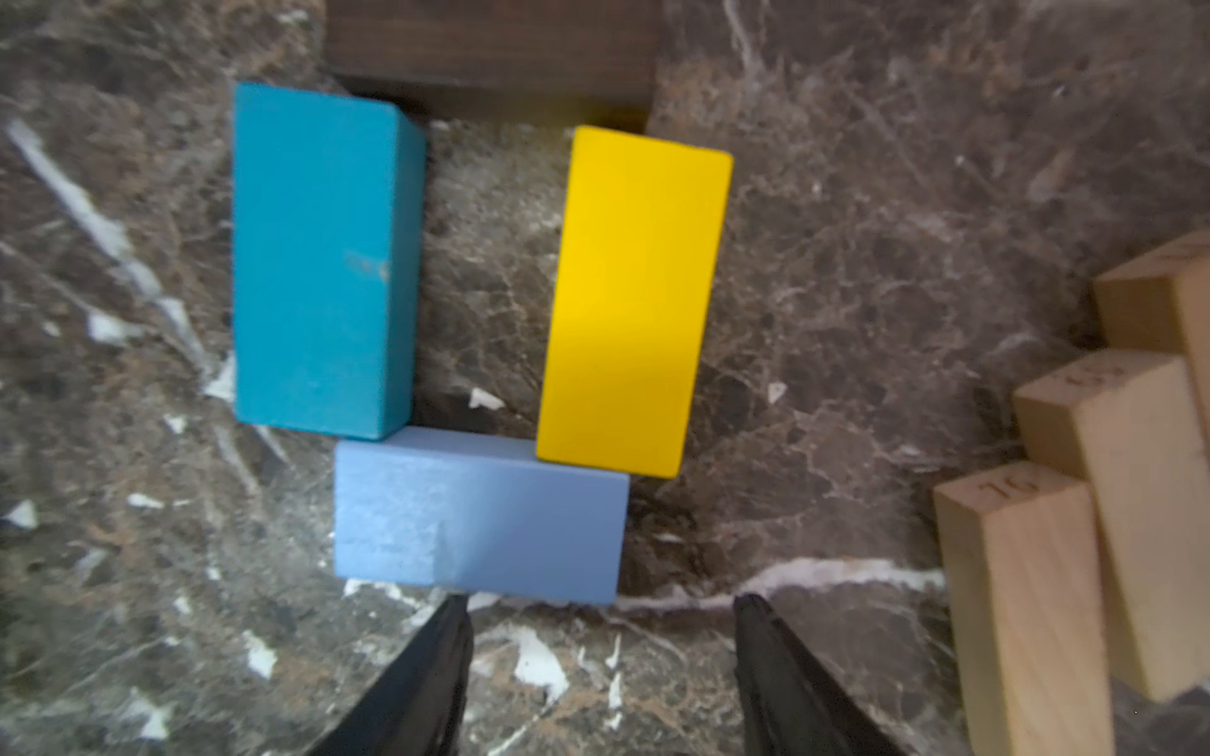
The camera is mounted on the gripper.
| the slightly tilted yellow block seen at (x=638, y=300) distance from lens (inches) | 3.2 |
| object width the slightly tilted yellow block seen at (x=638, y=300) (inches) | 1.2 |
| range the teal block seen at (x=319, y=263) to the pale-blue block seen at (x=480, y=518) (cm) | 5.6 |
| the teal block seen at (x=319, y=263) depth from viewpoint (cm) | 8.1 |
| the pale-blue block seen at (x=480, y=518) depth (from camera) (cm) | 8.9 |
